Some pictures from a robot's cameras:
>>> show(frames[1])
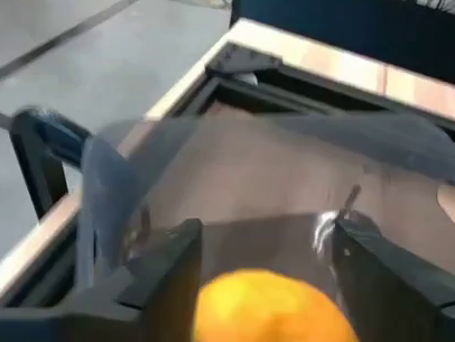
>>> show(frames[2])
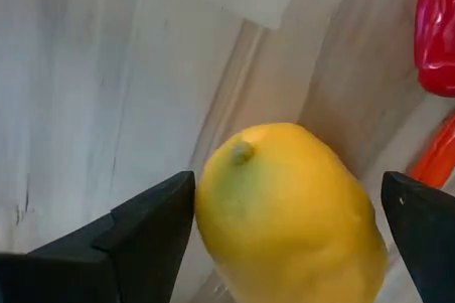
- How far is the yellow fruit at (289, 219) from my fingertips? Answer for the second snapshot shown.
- 2 cm
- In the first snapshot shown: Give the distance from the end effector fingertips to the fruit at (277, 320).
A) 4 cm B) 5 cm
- B)
